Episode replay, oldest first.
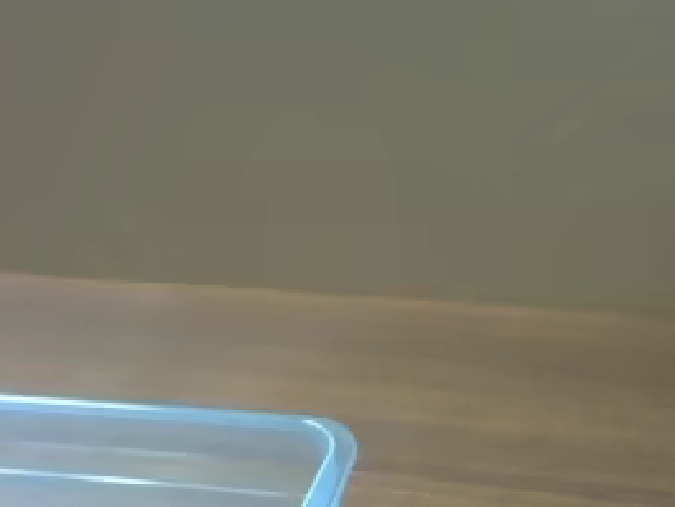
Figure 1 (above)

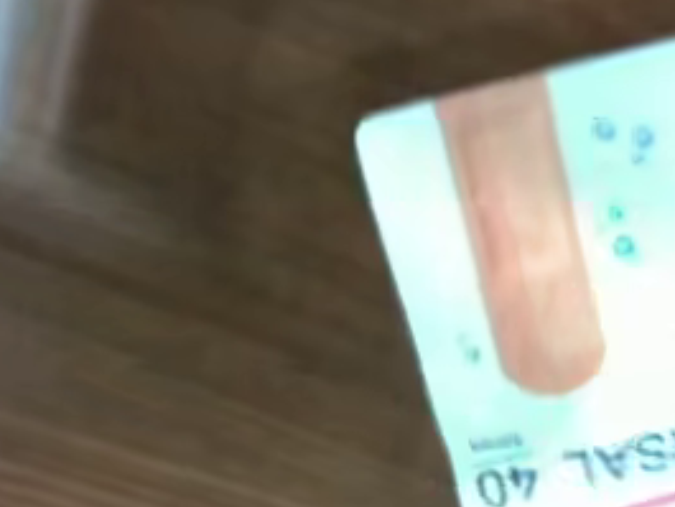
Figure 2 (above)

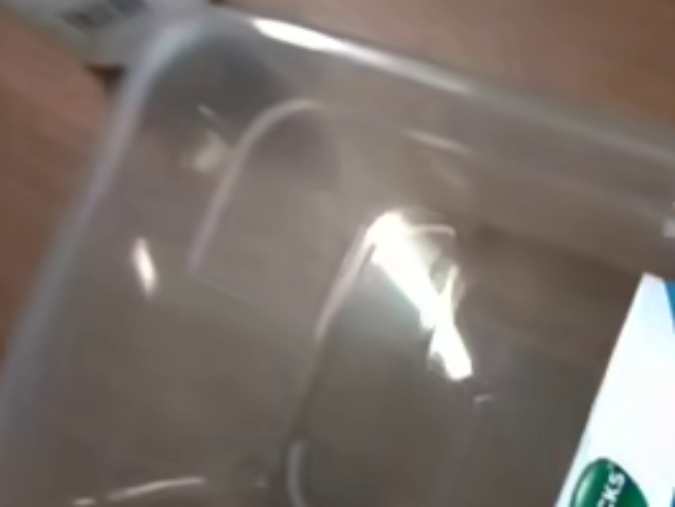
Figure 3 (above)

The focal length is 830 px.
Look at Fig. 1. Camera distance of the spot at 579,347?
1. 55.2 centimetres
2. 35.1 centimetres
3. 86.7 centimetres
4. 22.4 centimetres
1
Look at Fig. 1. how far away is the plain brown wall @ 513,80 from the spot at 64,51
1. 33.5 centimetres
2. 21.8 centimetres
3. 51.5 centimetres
1
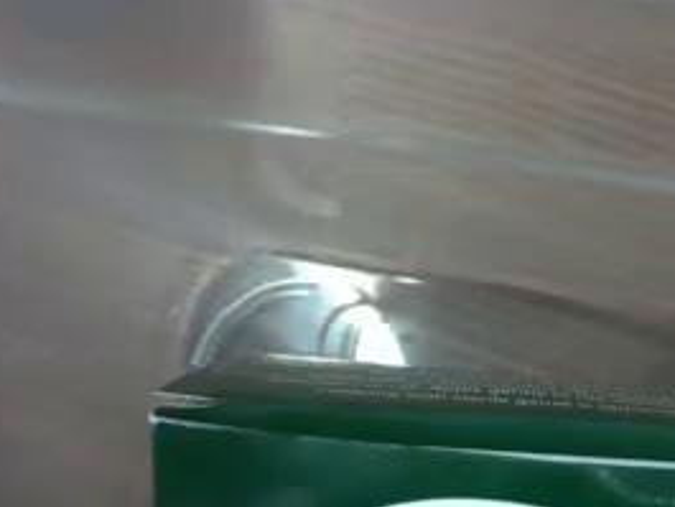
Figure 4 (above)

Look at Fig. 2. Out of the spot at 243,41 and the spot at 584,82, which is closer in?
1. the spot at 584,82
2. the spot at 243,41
1
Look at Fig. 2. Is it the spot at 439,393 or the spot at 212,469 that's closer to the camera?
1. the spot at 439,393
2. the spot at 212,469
1
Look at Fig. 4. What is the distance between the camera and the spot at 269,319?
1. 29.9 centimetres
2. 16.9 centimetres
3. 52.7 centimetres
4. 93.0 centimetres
2
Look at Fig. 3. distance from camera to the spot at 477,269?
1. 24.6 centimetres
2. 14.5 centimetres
1
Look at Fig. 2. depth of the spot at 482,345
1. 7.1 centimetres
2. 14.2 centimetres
2
